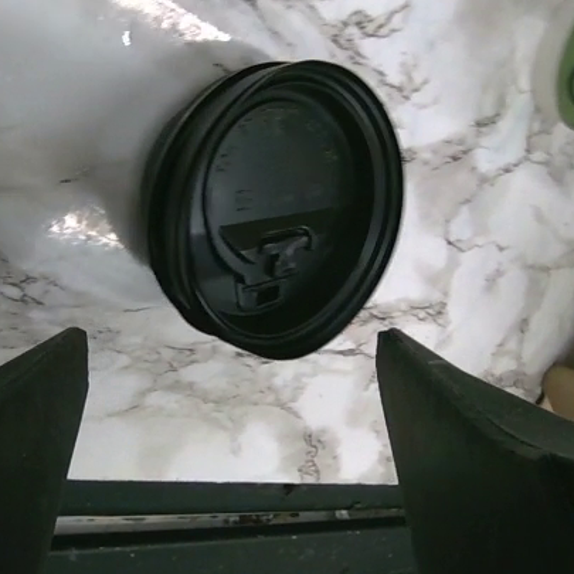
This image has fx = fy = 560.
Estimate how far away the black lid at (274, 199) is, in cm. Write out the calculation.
Real size ≈ 9.5 cm
Opposite edges: (274, 63), (274, 357)
Size in pixels = 357 − 63 = 294 px
Depth = focal length × real size ÷ size in pixels = 560 × 9.5 ÷ 294 = 18.1 cm
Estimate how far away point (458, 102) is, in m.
0.238
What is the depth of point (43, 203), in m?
0.168
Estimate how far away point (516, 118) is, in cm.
26.2
